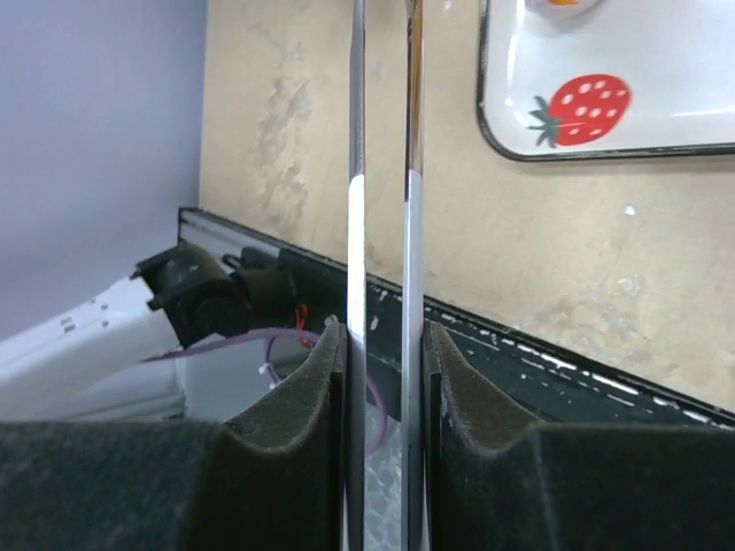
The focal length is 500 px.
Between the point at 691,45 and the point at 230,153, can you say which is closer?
the point at 691,45

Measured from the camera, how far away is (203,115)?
2.239 ft

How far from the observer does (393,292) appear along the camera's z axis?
17.34 inches

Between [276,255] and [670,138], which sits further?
[276,255]

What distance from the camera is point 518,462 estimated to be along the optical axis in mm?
42

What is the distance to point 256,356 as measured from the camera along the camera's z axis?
61.8 centimetres

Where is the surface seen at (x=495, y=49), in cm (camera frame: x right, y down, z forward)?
(8.8, -15.5, 33.7)

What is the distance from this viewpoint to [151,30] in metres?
0.655

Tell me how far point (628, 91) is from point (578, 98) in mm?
30

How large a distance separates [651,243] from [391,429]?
0.891 feet

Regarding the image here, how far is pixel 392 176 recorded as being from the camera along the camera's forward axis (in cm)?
43.2

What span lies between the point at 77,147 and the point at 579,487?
729mm

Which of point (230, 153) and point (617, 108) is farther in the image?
point (230, 153)

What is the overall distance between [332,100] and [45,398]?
0.358m

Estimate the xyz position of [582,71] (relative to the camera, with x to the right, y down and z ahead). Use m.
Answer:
(0.134, -0.126, 0.300)

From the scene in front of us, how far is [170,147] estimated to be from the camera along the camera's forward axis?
70.9 centimetres

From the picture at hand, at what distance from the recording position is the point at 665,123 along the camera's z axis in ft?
0.877

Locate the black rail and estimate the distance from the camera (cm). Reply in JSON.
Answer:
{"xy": [587, 367], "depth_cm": 31.4}
